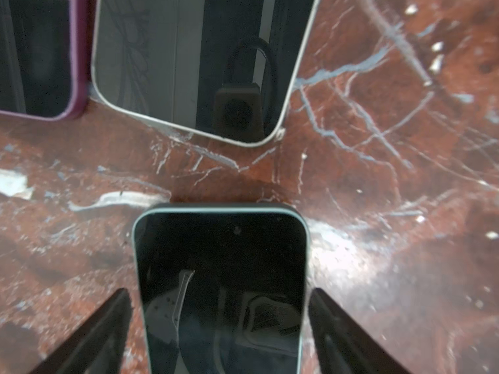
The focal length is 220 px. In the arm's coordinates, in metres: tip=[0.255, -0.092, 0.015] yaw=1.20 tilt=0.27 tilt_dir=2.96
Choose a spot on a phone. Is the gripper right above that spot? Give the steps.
Phone: pixel (219, 259)
Spot straight below the gripper: (218, 298)
Error right in the picture ≈ 0.001 m
Error up in the picture ≈ 0.017 m
Picture right, in the arm's axes = (cos(yaw), sin(yaw)) = (cos(1.20), sin(1.20)) = (0.362, 0.932)
Picture up, in the arm's axes = (-sin(yaw), cos(yaw)) = (-0.932, 0.362)
Move = error right × picture right + error up × picture up = 0.001 × (0.362, 0.932) + 0.017 × (-0.932, 0.362) = (-0.015, 0.007) m
New position = tip + move = (0.255, -0.092) + (-0.015, 0.007) = (0.240, -0.085) m
Length of the move = √((-0.015)² + 0.007²) = 0.017 m
Lined up (within 0.02 m)? 0.017 < 0.02, so yes
